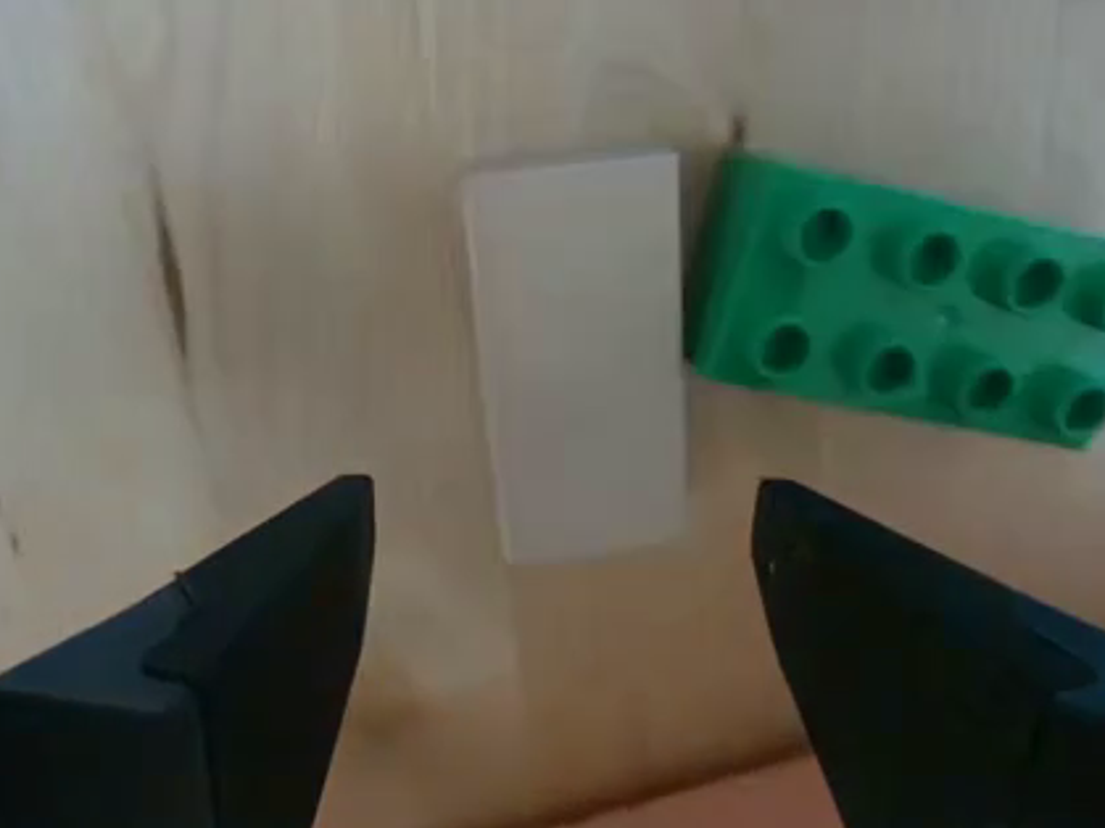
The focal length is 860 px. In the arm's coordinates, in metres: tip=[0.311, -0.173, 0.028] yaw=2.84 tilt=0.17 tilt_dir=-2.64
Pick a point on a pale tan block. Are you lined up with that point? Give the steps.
Pale tan block: at (576, 357)
Going straight down, the gripper lands at: (507, 403)
Error right in the image ≈ 0.013 m
Error up in the image ≈ 0.008 m
Image right, in the arm's axes = (cos(yaw), sin(yaw)) = (cos(2.84), sin(2.84)) = (-0.955, 0.297)
Image up, in the arm's axes = (-sin(yaw), cos(yaw)) = (-0.297, -0.955)
Move = error right × image right + error up × image up = 0.013 × (-0.955, 0.297) + 0.008 × (-0.297, -0.955) = (-0.015, -0.004) m
Target = tip + move = (0.311, -0.173) + (-0.015, -0.004) = (0.296, -0.177) m
Length of the move = √((-0.015)² + (-0.004)²) = 0.016 m
Lined up (within 0.02 m)? 0.016 < 0.02, so yes
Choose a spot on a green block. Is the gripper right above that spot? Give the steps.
Green block: at (932, 301)
Going straight down, the gripper lands at: (507, 403)
Error right in the image ≈ 0.074 m
Error up in the image ≈ 0.021 m
Image right, in the arm's axes = (cos(yaw), sin(yaw)) = (cos(2.84), sin(2.84)) = (-0.955, 0.297)
Image up, in the arm's axes = (-sin(yaw), cos(yaw)) = (-0.297, -0.955)
Move = error right × image right + error up × image up = 0.074 × (-0.955, 0.297) + 0.021 × (-0.297, -0.955) = (-0.077, 0.002) m
Target = tip + move = (0.311, -0.173) + (-0.077, 0.002) = (0.234, -0.171) m
Length of the move = √((-0.077)² + 0.002²) = 0.077 m
Lined up (within 0.02 m)? 0.077 ≥ 0.02, so no
